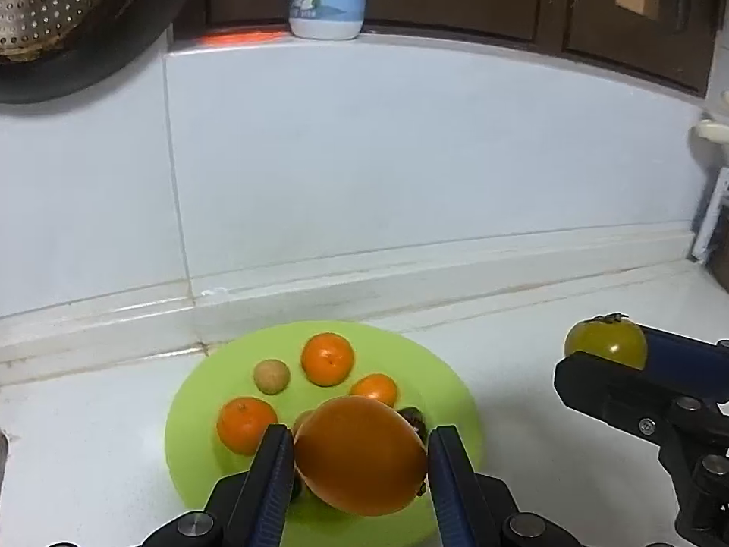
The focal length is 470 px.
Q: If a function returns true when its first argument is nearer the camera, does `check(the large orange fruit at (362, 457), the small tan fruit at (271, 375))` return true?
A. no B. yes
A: B.
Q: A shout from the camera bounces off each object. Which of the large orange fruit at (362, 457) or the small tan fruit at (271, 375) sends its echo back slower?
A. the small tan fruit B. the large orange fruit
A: A.
